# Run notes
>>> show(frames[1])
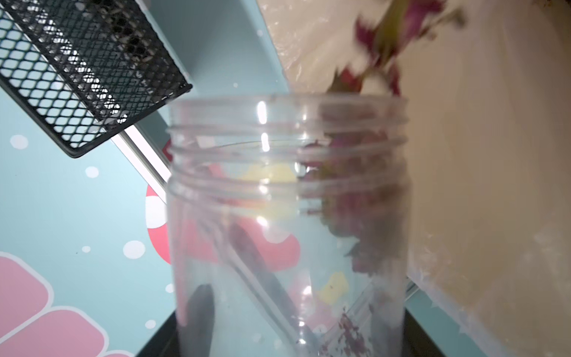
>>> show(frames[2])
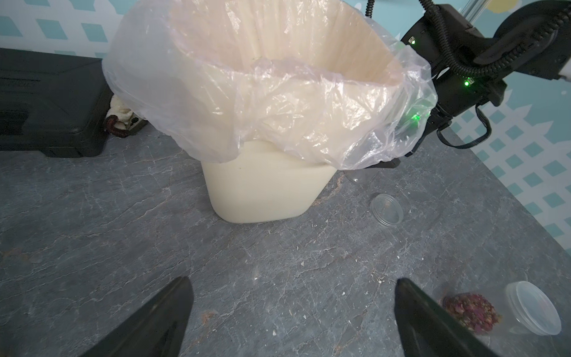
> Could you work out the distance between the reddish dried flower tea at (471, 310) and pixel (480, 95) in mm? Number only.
291
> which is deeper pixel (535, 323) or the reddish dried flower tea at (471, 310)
reddish dried flower tea at (471, 310)
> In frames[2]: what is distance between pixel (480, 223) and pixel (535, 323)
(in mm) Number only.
277
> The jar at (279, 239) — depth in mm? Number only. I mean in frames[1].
55
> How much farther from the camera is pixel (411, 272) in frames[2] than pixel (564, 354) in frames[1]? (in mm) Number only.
287
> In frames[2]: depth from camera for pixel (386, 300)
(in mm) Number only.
339
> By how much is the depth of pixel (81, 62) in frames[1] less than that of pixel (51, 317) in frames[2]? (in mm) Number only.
101
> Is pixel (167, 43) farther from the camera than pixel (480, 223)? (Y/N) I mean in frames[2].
N
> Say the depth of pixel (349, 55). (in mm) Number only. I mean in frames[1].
154
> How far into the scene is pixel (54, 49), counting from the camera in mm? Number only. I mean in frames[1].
147
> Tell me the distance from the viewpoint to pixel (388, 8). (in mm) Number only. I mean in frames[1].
149
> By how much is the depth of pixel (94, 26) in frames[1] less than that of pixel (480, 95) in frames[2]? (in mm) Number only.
92
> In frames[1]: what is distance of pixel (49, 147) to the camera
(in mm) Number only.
313
